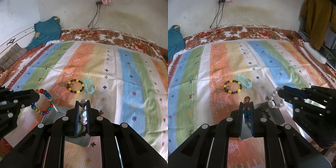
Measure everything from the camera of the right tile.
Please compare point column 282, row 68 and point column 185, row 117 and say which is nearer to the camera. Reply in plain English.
The nearer to the camera, of point column 282, row 68 and point column 185, row 117, is point column 185, row 117.
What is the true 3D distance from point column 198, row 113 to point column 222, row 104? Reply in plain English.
Taking depth into account, point column 198, row 113 and point column 222, row 104 are 10.3 centimeters apart.
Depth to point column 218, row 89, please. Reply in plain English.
The estimated depth of point column 218, row 89 from the camera is 32.1 centimeters.
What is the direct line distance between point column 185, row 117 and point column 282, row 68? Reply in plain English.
Straight-line distance, point column 185, row 117 to point column 282, row 68: 56.6 centimeters.
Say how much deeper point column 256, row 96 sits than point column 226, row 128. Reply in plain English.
Depth-wise, point column 256, row 96 exceeds point column 226, row 128 by 26.4 centimeters.
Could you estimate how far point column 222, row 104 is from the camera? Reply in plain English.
Point column 222, row 104 appears at a camera distance of 28.2 centimeters.
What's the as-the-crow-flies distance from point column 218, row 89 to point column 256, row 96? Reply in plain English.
distance from point column 218, row 89 to point column 256, row 96 is roughly 16.5 centimeters
